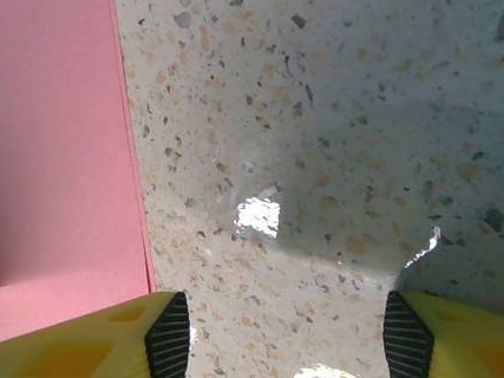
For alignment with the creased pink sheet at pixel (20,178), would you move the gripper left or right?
left

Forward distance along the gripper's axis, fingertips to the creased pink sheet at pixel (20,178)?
approx. 47 mm

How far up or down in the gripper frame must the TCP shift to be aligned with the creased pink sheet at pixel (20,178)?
up by 4 mm

